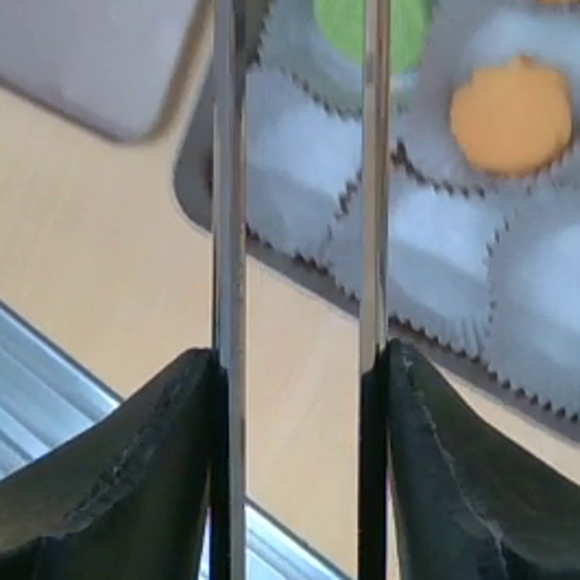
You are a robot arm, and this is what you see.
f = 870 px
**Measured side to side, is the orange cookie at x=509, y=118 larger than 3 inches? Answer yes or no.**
no

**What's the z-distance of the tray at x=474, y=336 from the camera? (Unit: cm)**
30.3 centimeters

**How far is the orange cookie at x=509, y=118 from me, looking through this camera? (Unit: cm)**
29.4 centimeters

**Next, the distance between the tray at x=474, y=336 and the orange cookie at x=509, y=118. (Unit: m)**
0.076 meters

